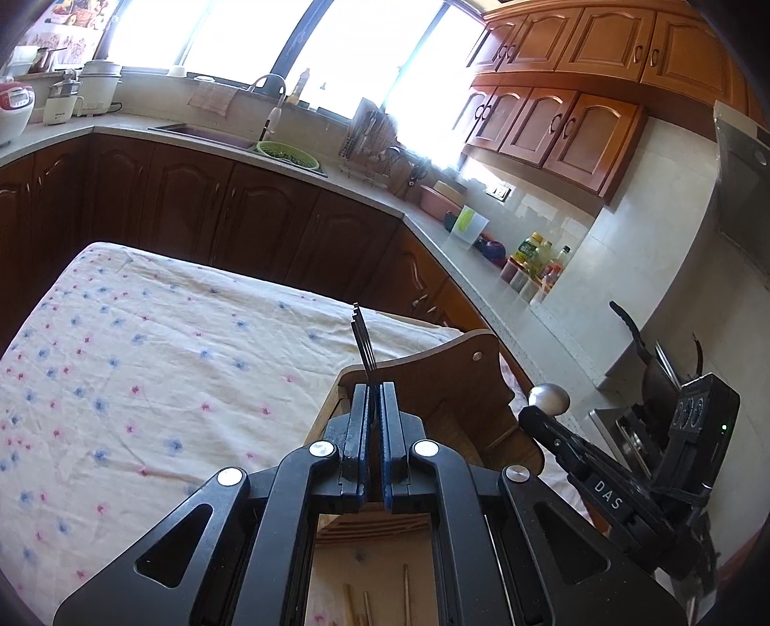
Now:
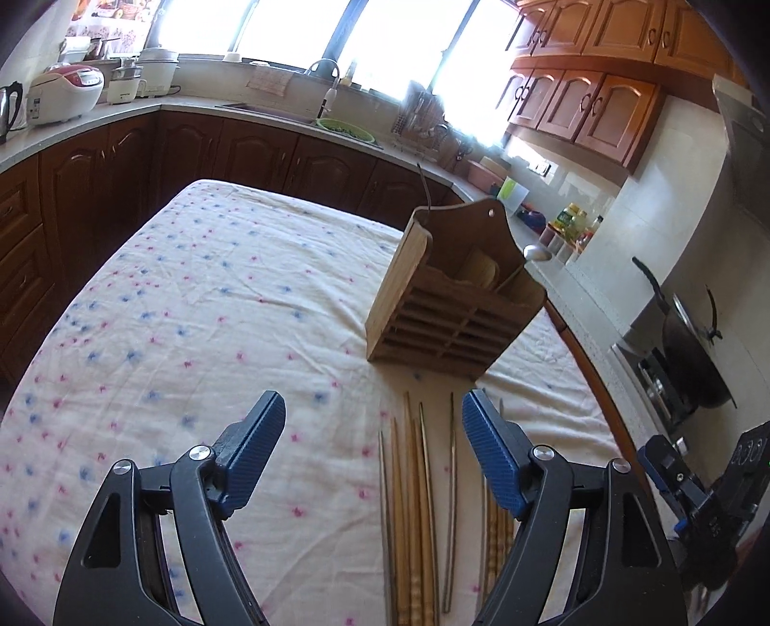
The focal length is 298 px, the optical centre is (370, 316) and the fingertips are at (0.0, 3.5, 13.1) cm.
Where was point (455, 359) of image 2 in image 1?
[415, 532]
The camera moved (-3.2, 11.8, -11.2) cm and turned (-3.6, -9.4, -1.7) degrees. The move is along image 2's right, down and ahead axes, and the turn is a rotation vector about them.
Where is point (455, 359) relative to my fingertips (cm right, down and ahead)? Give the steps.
In image 1: (415, 532)
Lens distortion: too large to triangulate
Depth by eye ~ 30.5 cm
Right of the camera ~ 9.1 cm
Down from the camera ~ 4.6 cm
Offset = (right, down, depth) - fingertips = (9.1, 4.6, 30.5) - (0.0, 3.5, 13.1) = (9.1, 1.1, 17.4) cm
Between the fingers? no
